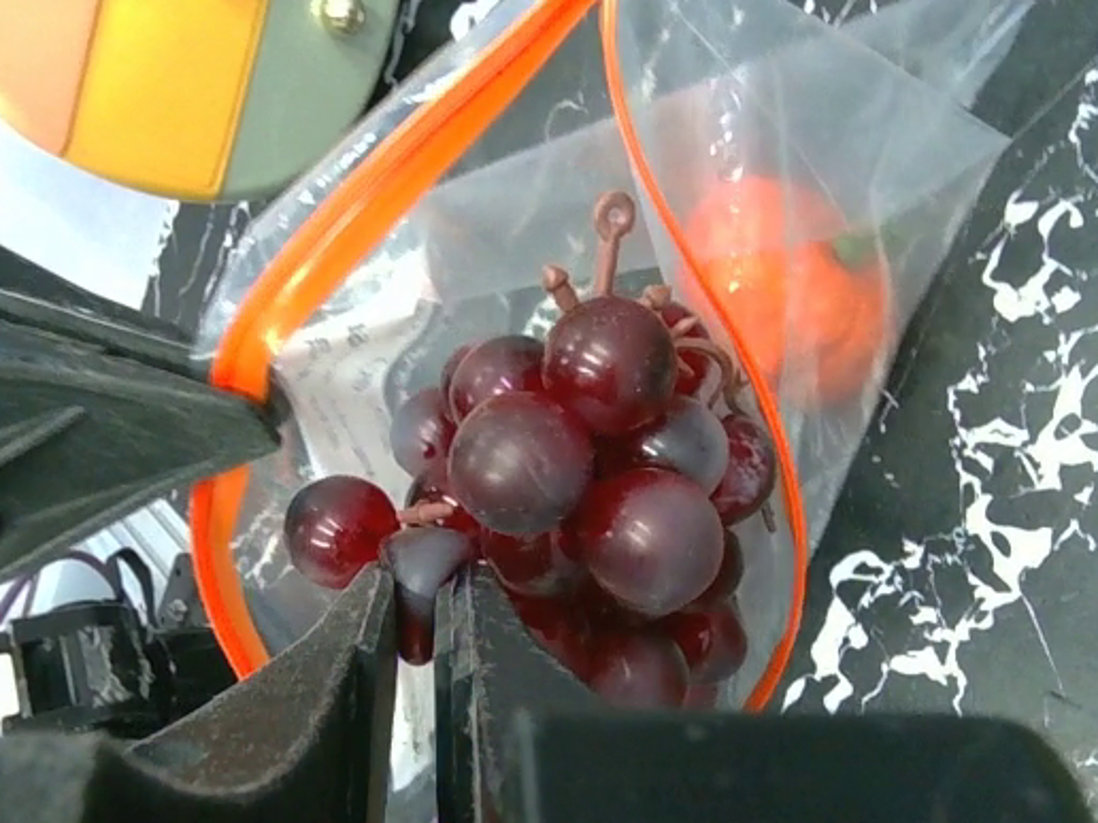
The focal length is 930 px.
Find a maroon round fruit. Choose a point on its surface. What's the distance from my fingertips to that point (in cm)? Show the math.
Where the fingertips would meet: pixel (420, 579), depth ~ 14.9 cm
Maroon round fruit: pixel (341, 522), depth ~ 15.9 cm
Forward = object depth - fingertip depth = 15.9 - 14.9 = 1.0 cm
Right of the fingertips ~ -1.4 cm
Down from the fingertips ~ -0.9 cm
Total distance = sqrt(forward**2 + right**2 + down**2) = sqrt(1.0**2 + (-1.4)**2 + (-0.9)**2) = 1.9 cm
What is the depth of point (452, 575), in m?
0.135
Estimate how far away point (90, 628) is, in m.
0.499
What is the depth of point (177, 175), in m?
0.451
